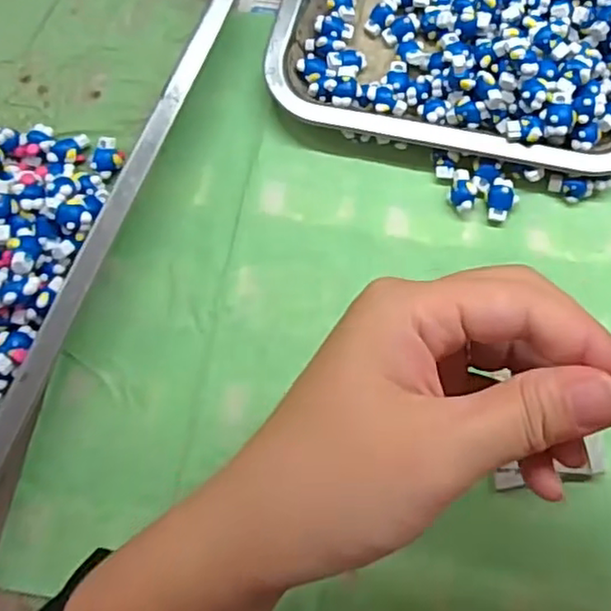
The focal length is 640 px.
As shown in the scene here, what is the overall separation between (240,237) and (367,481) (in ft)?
0.614

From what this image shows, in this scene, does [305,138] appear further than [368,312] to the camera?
Yes

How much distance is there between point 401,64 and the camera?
0.331 meters

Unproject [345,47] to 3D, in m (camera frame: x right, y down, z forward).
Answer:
(0.022, -0.146, 0.339)

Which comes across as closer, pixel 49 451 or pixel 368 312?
pixel 368 312

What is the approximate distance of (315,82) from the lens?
33.4 centimetres

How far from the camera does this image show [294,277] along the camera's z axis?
337mm

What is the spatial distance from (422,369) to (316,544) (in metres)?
0.052

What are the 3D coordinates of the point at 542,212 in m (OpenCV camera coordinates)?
(0.126, -0.050, 0.324)

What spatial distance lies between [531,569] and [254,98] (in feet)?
0.872

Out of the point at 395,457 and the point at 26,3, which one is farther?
the point at 26,3

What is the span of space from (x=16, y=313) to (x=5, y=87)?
0.435 ft

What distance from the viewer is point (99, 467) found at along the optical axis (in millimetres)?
340

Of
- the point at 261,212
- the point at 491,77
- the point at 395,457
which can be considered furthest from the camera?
the point at 261,212

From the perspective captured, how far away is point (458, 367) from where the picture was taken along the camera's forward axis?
0.225 meters

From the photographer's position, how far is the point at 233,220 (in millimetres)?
346

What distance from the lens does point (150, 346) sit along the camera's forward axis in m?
0.347

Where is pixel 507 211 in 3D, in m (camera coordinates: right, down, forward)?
(0.106, -0.050, 0.323)

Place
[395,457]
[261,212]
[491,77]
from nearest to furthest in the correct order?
[395,457] < [491,77] < [261,212]

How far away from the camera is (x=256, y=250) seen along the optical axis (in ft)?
1.123

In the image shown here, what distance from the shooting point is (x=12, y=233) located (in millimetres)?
330

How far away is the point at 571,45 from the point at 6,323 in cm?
31.1
